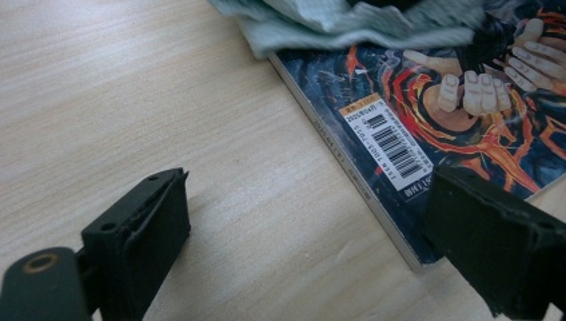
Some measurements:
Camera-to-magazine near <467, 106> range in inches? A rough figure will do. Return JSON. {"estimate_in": 5}
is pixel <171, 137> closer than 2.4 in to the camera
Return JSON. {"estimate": false}
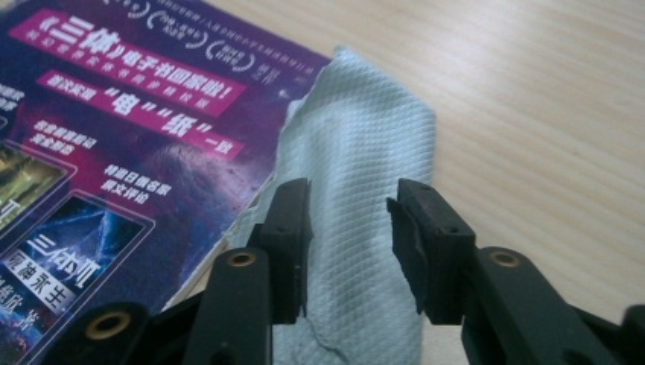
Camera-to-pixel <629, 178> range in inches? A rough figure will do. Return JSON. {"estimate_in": 6}
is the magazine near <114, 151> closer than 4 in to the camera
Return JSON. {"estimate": false}
